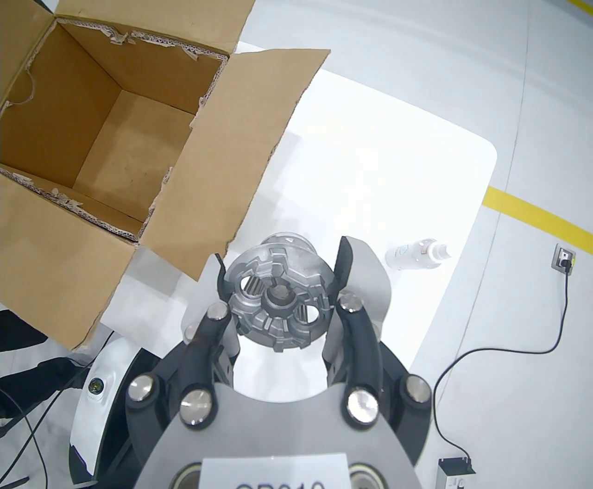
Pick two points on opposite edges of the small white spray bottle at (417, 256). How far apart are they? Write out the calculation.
Actual size: about 3.6 cm
Endpoints: (413, 242), (421, 269)
Size in the image = sqrt((421 - 413)^2 + (269 - 242)^2) = 28 px
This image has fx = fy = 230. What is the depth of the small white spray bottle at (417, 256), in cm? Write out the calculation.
Depth = focal length * actual size / size in the image = 230 * 3.6 / 28 = 29.6 cm
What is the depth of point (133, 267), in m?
0.399
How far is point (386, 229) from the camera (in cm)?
37.5
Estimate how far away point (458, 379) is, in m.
0.847
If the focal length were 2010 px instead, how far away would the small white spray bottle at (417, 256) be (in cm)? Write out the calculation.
Depth = focal length * actual size / size in the image = 2010 * 3.6 / 28 = 258.4 cm
